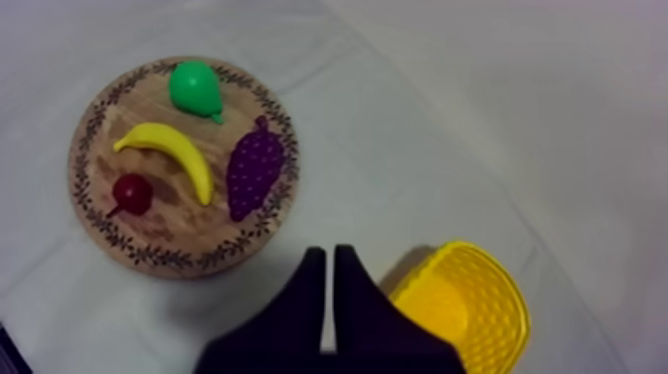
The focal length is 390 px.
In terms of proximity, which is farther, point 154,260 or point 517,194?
point 517,194

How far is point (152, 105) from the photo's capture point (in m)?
0.465

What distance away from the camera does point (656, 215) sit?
1.443 ft

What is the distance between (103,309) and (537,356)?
632 mm

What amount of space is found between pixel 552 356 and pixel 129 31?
2.825ft

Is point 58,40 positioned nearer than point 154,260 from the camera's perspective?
No

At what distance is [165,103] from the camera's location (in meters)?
0.473

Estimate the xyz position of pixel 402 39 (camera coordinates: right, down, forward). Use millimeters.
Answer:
(92, -240, 586)

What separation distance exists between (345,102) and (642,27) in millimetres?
433

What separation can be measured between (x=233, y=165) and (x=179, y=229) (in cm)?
10.1

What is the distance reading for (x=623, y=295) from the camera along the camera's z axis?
545 mm

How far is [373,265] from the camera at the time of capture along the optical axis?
1.618 feet

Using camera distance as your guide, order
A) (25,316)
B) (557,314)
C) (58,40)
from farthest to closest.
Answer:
(557,314)
(58,40)
(25,316)

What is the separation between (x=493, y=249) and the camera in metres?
0.568

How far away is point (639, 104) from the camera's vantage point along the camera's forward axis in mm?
391

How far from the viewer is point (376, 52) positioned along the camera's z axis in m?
0.619

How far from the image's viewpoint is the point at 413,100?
60.9cm

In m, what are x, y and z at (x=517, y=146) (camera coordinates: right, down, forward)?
(0.267, -0.065, 0.556)

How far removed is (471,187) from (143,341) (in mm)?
513

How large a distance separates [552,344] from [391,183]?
0.399 meters

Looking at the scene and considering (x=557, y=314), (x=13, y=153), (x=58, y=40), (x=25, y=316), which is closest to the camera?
(x=25, y=316)

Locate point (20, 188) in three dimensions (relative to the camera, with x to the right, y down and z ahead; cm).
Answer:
(-41.3, 0.0, 36.4)

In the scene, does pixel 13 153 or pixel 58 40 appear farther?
pixel 58 40
